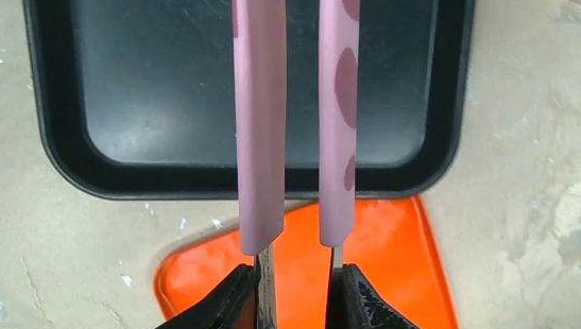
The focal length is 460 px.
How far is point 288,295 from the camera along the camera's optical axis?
0.313m

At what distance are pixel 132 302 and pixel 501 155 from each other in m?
0.272

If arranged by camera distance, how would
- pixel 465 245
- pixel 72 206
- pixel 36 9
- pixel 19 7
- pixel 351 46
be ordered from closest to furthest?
pixel 351 46 < pixel 36 9 < pixel 19 7 < pixel 72 206 < pixel 465 245

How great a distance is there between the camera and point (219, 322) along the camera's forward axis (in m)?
0.093

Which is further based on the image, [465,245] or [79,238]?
[465,245]

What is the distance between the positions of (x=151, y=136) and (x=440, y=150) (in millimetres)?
179

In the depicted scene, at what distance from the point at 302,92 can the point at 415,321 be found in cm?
18.6

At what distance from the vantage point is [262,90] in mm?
105

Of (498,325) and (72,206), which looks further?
(498,325)

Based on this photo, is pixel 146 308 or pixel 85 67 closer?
pixel 85 67

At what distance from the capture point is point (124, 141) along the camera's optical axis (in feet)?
0.939

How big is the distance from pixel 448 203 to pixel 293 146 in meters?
0.116

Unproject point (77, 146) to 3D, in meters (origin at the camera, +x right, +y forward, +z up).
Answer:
(-0.123, 0.275, 0.010)

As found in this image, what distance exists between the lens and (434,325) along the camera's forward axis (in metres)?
0.328

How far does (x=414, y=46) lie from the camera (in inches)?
11.25

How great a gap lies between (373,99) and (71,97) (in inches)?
7.02

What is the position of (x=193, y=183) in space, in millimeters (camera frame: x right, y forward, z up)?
(-58, 282, -12)

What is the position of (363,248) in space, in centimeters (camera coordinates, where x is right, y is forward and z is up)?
(5.1, 30.9, -5.8)

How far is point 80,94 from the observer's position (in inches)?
10.92

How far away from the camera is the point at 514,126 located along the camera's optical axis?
30.2 cm

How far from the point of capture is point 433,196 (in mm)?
309

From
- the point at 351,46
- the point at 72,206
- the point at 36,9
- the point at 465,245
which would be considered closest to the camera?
the point at 351,46

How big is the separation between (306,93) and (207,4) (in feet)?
0.250
